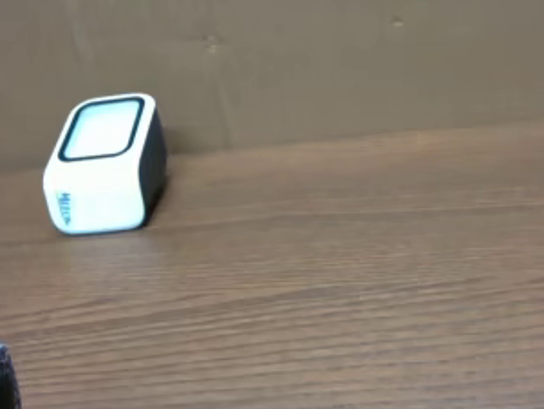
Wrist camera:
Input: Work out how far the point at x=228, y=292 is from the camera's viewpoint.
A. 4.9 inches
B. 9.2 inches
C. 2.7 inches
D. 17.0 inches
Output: D.
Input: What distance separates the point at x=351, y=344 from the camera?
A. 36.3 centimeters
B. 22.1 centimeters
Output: A.
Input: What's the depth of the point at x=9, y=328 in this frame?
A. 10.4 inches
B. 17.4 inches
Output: B.
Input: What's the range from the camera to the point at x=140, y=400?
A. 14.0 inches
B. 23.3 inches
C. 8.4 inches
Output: A.
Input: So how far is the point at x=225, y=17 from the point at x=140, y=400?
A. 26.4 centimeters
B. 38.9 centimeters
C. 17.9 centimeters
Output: B.
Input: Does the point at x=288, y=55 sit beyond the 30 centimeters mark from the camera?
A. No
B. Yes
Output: B.
